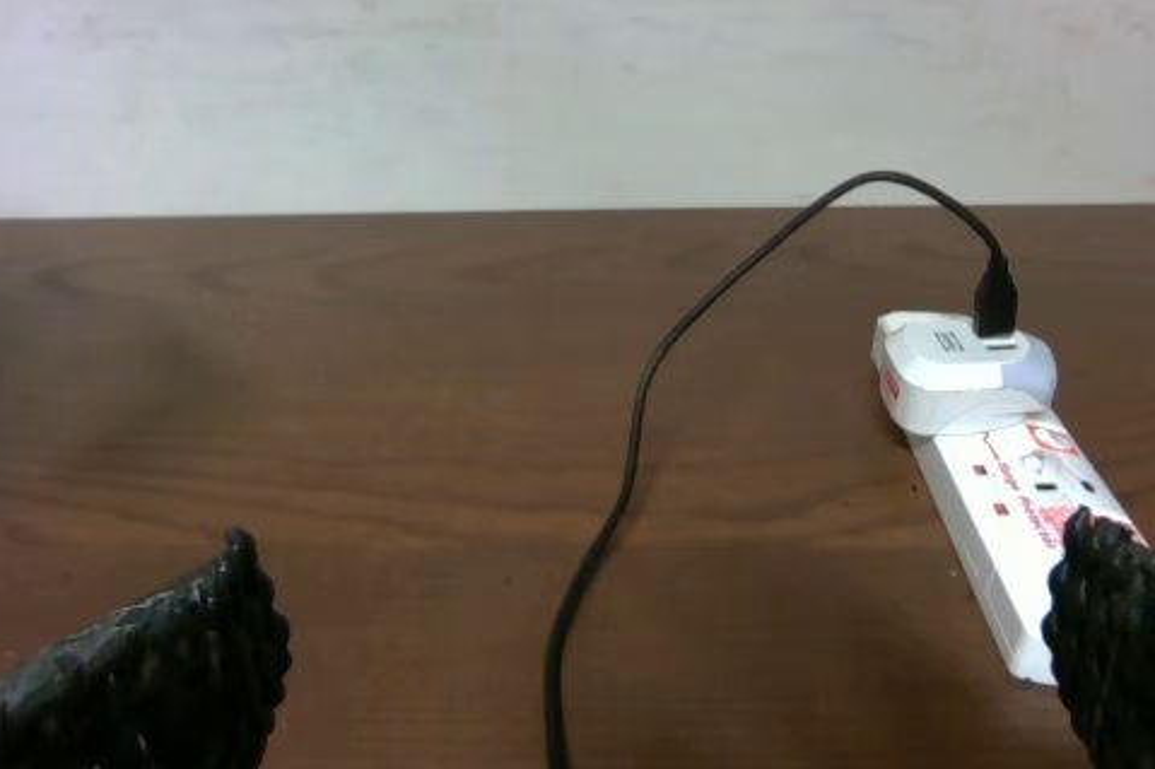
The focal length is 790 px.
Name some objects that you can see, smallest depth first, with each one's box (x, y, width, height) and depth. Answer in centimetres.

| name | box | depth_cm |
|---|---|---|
| white power strip | [909, 410, 232, 275] | 29.8 |
| white plug adapter | [873, 311, 186, 125] | 32.6 |
| black cable | [545, 171, 470, 598] | 33.5 |

